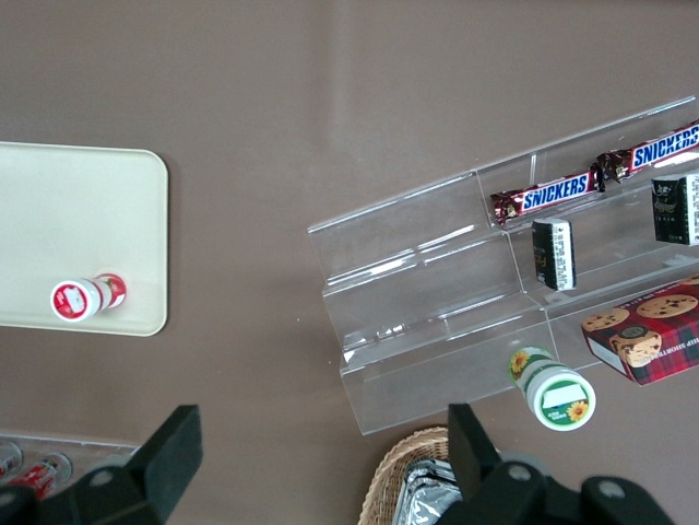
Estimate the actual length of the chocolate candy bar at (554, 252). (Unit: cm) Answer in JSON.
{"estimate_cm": 7.6}
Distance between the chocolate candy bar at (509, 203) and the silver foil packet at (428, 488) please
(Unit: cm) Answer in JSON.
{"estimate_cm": 36.7}
